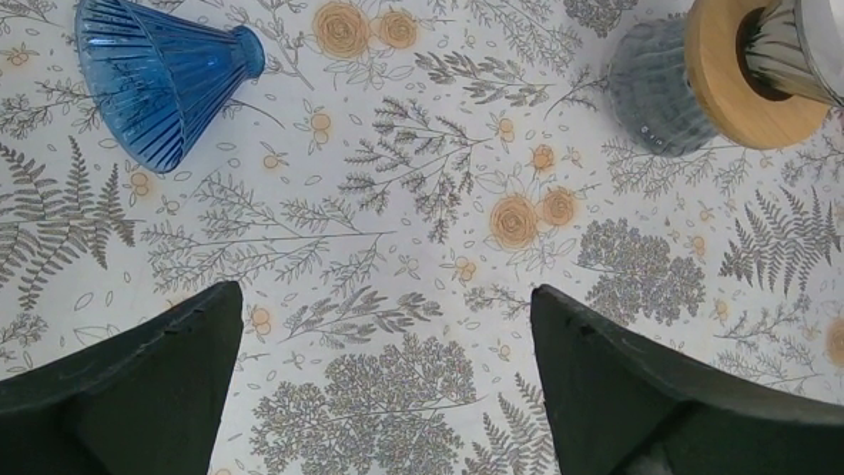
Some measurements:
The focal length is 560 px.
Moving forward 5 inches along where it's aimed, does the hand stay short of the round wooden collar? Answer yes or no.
Yes

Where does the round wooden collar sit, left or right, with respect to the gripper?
Right

